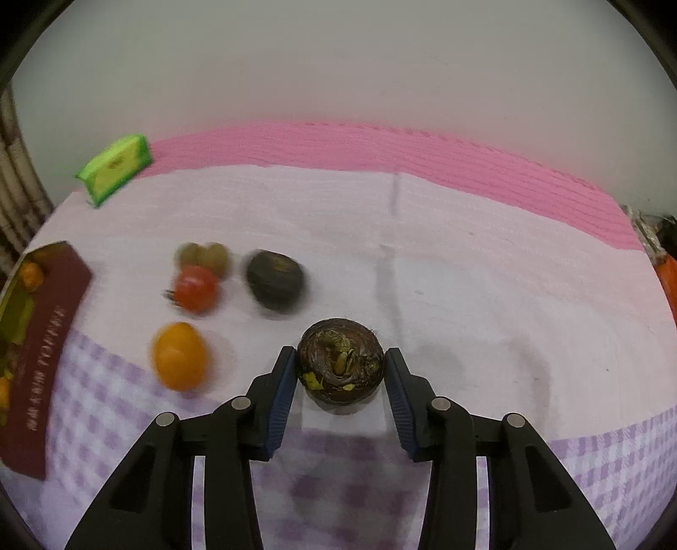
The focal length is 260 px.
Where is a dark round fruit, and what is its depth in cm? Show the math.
Position in the image: (339, 359)
Edges: (296, 361), (383, 361)
Size in pixels = 383 − 296 = 87 px
Actual size ≈ 3.8 cm
Distance from the camera = focal length × actual size / size in pixels = 260 × 3.8 / 87 = 11.4 cm
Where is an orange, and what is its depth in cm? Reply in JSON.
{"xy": [180, 350], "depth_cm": 11.0}
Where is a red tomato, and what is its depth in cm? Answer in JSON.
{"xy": [196, 285], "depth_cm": 14.4}
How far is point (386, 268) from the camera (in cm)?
17.9
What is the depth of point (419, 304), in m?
0.160
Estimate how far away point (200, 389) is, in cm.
12.7
